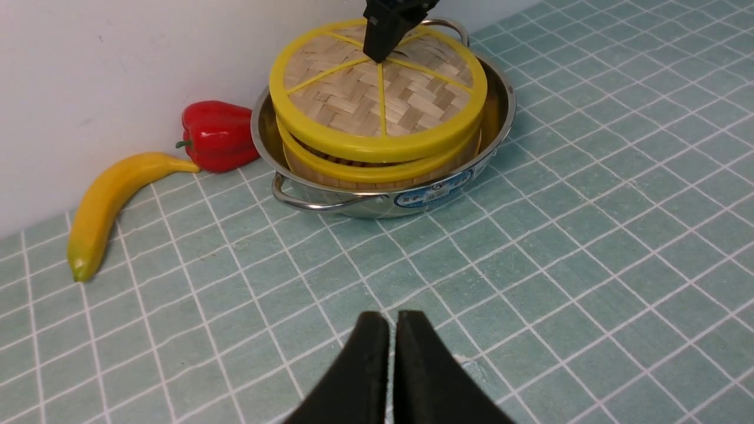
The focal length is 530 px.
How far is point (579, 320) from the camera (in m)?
0.45
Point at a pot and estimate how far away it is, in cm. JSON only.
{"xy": [313, 198], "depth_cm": 51.0}
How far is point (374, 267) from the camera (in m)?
0.50
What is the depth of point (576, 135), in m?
0.61
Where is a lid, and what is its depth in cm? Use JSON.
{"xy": [373, 112], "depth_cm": 48.2}
